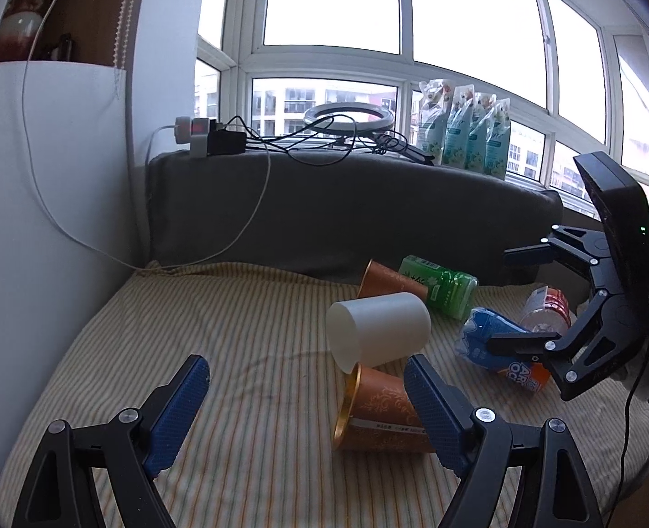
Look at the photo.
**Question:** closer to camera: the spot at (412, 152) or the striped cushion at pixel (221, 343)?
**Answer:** The striped cushion at pixel (221, 343).

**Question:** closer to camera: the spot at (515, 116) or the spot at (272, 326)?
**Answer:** The spot at (272, 326).

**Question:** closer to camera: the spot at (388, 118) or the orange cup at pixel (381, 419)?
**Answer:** The orange cup at pixel (381, 419).

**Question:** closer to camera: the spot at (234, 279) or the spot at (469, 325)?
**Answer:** The spot at (469, 325).

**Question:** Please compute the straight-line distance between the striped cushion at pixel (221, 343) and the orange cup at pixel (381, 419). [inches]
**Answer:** 8.2 inches.

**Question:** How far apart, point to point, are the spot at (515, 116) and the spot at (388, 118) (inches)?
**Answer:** 37.4 inches.

